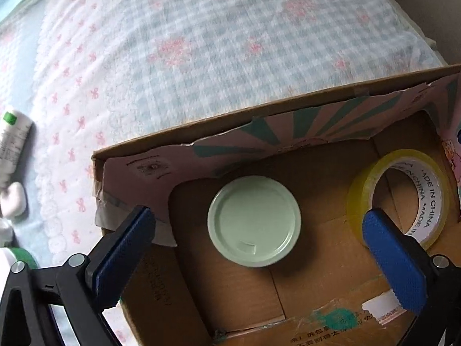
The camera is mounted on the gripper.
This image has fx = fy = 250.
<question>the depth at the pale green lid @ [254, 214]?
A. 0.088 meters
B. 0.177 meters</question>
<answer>B. 0.177 meters</answer>
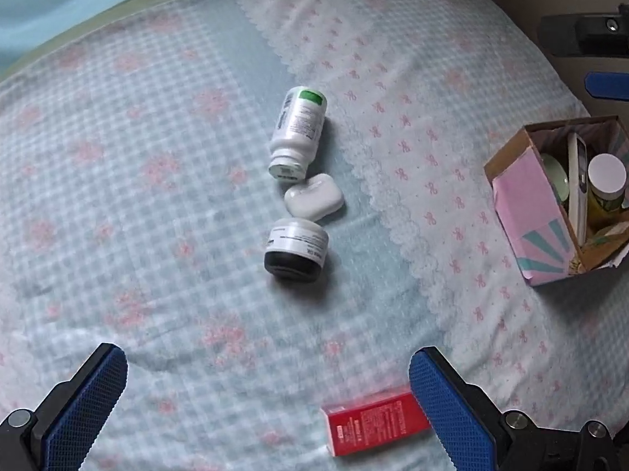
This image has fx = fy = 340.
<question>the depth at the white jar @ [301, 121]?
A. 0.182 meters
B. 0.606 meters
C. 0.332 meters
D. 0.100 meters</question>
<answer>C. 0.332 meters</answer>
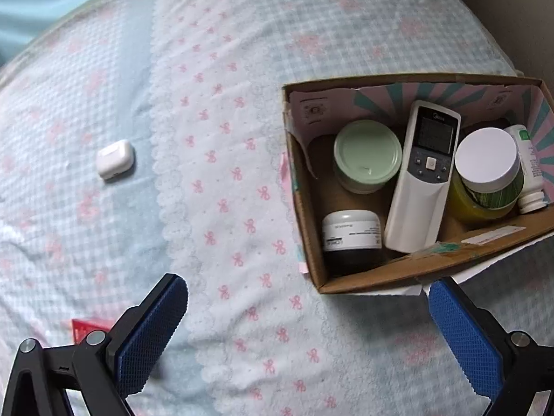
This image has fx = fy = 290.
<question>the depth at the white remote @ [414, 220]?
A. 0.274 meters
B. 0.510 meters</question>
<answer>A. 0.274 meters</answer>
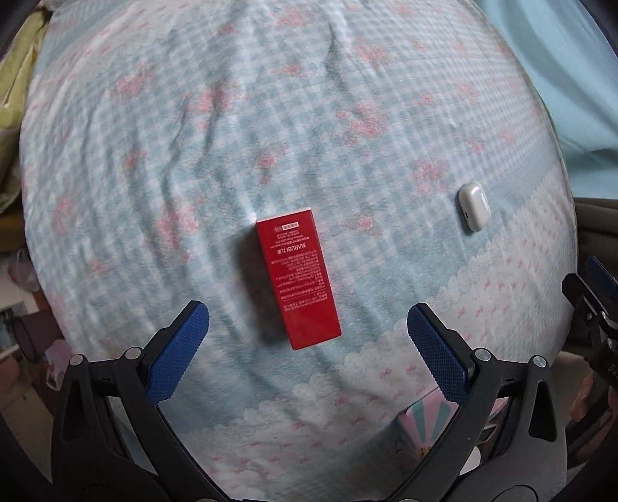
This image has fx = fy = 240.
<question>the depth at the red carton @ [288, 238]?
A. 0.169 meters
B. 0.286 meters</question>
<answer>A. 0.169 meters</answer>
